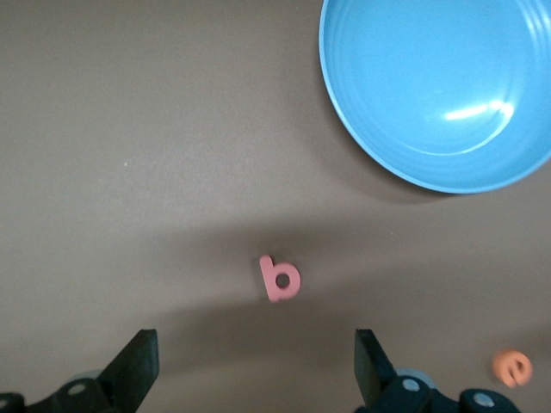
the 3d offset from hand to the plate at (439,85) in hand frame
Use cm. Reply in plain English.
To get to the plate at (439,85): 13.0 centimeters to the right, 14.7 centimeters up and 9.5 centimeters forward.

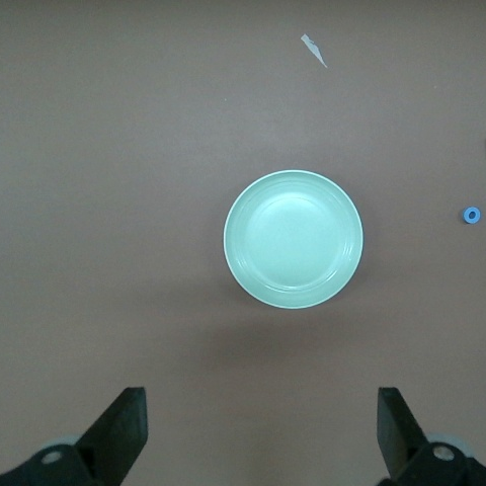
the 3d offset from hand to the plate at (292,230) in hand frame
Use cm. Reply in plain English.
To get to the plate at (292,230): 1.6 centimeters to the right, 5.1 centimeters up and 41.6 centimeters forward.

